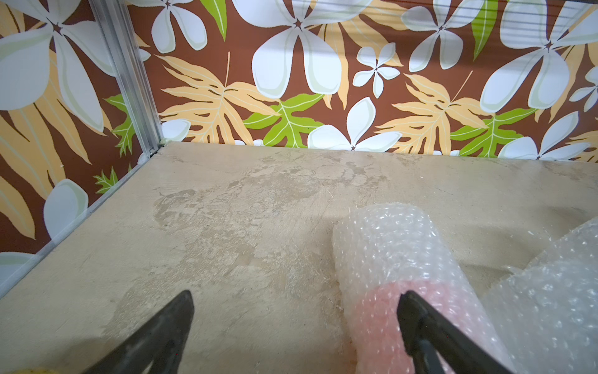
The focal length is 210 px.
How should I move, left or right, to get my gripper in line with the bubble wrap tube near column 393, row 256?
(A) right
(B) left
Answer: A
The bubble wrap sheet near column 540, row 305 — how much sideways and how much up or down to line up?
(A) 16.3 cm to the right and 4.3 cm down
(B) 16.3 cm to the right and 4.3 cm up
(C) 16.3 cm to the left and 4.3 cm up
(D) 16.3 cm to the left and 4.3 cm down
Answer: A
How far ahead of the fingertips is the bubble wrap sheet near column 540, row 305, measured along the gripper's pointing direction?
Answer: 2.8 cm
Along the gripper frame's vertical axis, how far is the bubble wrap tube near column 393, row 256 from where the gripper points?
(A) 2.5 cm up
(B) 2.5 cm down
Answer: B
